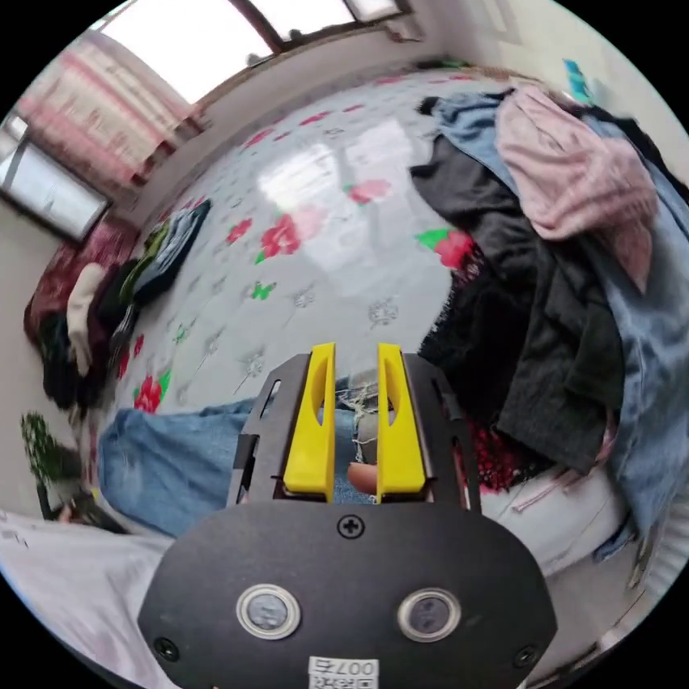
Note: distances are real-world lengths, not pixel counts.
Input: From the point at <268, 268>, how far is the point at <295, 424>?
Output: about 35.2 centimetres
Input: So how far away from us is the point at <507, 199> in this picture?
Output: about 20.3 centimetres
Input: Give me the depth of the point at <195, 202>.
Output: about 78.0 centimetres
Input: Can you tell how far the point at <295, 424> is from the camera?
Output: about 7.8 centimetres
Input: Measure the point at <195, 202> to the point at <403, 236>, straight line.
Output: about 102.7 centimetres
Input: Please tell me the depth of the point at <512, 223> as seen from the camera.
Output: about 19.0 centimetres
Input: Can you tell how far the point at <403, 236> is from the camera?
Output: about 28.9 centimetres
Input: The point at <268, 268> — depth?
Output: about 36.9 centimetres
